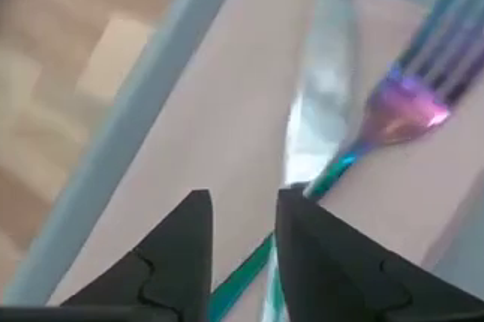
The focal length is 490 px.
### What side-to-side motion aligns the claw with the fork at x=420, y=77? A rough figure will do.
7 centimeters right

### is the gripper right of the knife at x=316, y=77
no

### What advance is still needed to bring the fingertips level with the knife at x=316, y=77? A rough figure will do.
9 centimeters

### how far do I still have to push forward to be even with the pinkish napkin at x=210, y=108
A rough figure will do.
10 centimeters

### Advance the TCP 9 centimeters along its approach direction: would it remain short of the fork at x=420, y=77?
no

